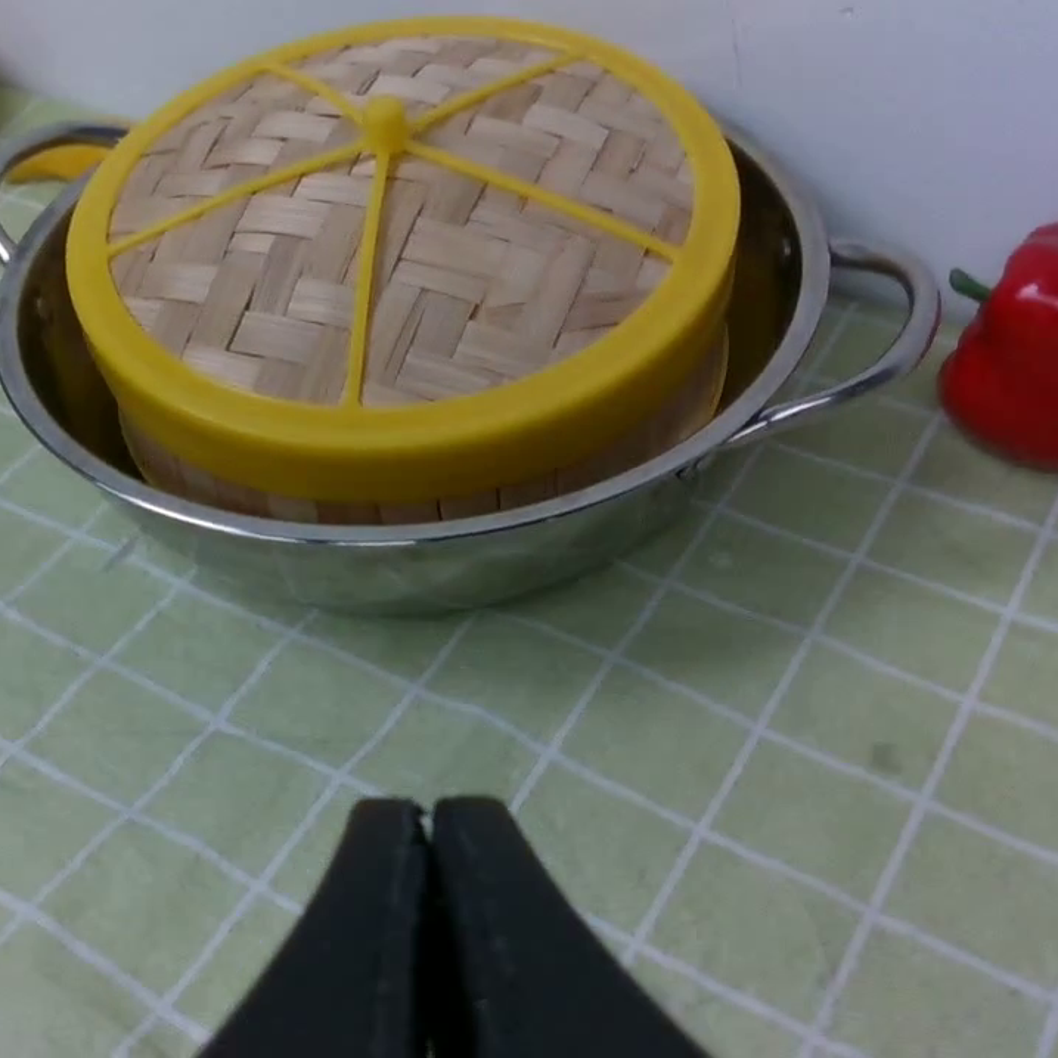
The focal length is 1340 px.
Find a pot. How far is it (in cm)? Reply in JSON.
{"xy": [449, 565], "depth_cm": 38.5}
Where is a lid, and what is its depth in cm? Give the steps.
Pixel: (403, 233)
Edge pixels: (83, 323), (737, 196)
Size in the image = √((737 − 83)² + (323 − 196)²) = 666 px
True size ≈ 22.0 cm
Distance from the camera = focal length × true size ÷ size in the image = 1340 × 22.0 ÷ 666 = 44.3 cm
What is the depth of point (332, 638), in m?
0.449
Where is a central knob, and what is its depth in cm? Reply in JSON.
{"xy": [384, 115], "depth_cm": 45.6}
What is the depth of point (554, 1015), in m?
0.080
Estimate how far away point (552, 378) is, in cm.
40.0
